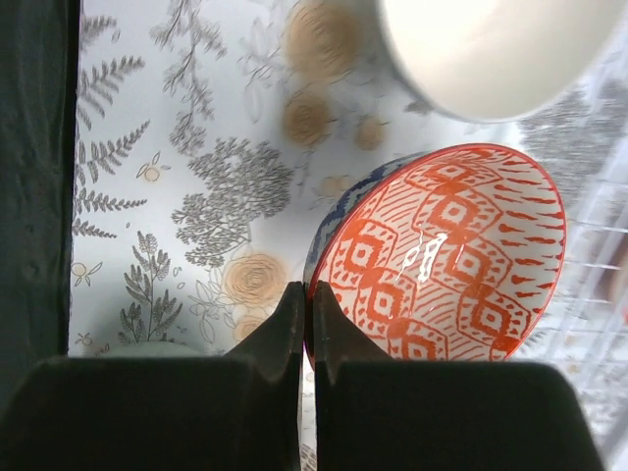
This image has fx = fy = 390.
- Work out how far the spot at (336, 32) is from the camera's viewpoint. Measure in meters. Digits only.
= 0.202
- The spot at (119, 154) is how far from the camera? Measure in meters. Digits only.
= 0.204
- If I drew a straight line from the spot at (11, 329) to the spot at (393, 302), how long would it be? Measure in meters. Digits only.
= 0.229
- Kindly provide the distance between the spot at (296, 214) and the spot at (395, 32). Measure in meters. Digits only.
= 0.115
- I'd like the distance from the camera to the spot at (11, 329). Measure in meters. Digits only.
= 0.232
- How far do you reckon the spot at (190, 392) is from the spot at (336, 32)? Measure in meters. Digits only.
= 0.209
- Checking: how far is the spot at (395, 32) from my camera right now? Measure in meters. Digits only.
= 0.162
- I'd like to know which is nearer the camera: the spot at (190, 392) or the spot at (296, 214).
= spot at (190, 392)
